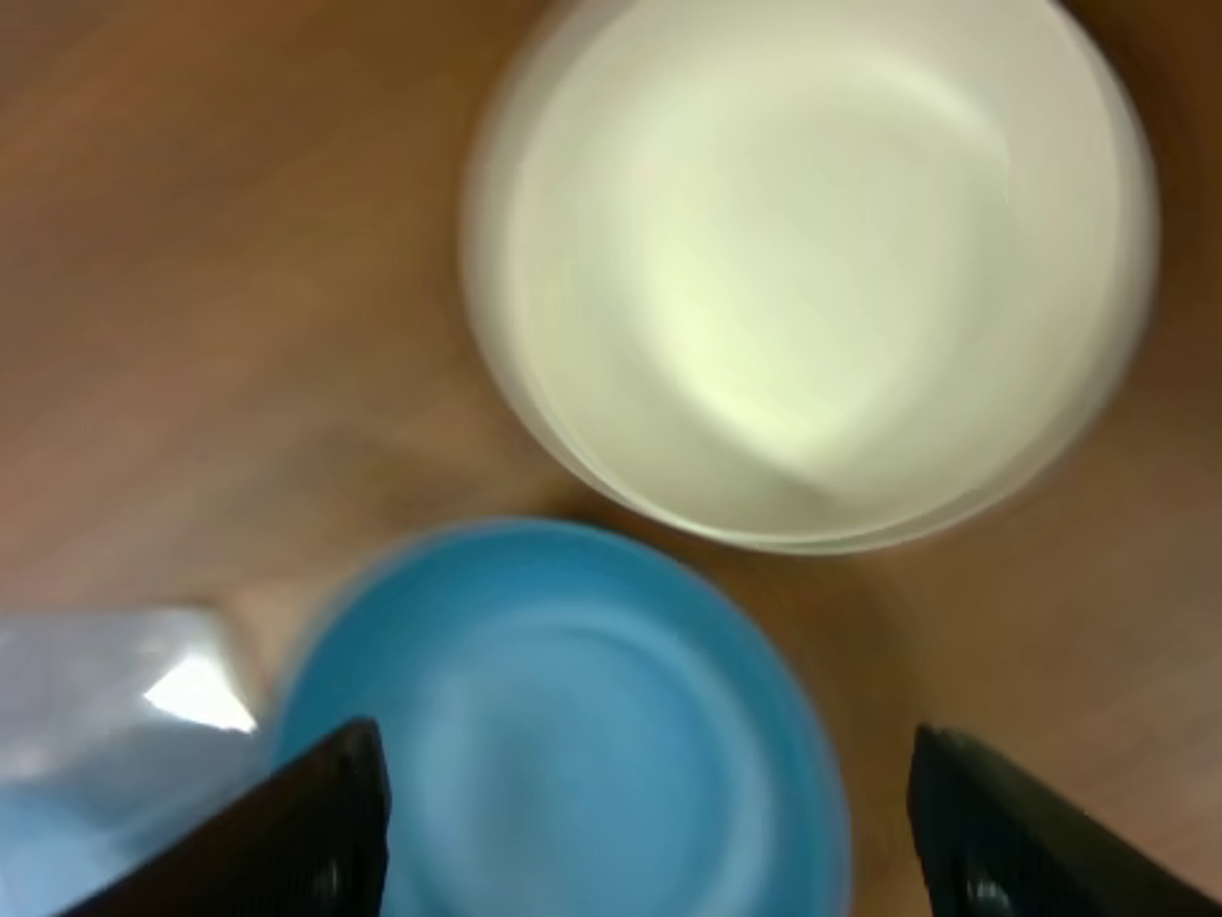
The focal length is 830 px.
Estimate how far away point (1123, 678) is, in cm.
27.3
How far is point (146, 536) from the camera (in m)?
0.354
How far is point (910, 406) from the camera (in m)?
0.292
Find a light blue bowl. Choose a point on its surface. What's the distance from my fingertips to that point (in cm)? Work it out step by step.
Where the fingertips would meet: pixel (668, 758), depth ≈ 9.5 cm
Light blue bowl: pixel (617, 785), depth ≈ 30.5 cm
Forward = object depth - fingertip depth = 30.5 - 9.5 = 21.0 cm
Right of the fingertips ≈ -1.9 cm
Down from the fingertips ≈ 8.7 cm
Distance = sqrt(forward^2 + right^2 + down^2) = sqrt(21.0^2 + (-1.9)^2 + 8.7^2) = 22.8 cm
